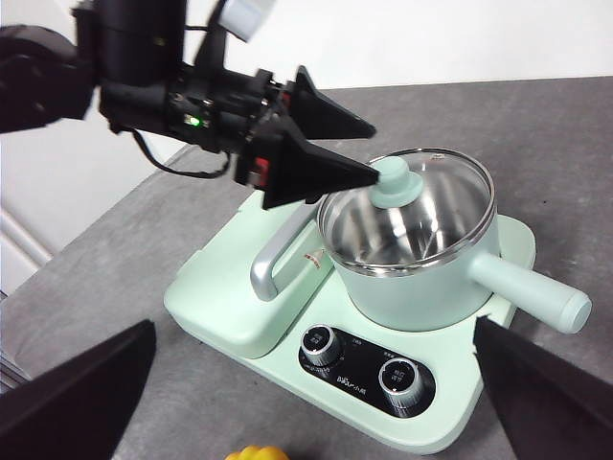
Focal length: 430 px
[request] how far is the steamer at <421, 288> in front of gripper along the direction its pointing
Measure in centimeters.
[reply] About 20.2 cm.
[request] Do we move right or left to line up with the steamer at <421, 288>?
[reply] Right.
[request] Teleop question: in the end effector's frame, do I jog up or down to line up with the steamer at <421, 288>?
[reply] Down.
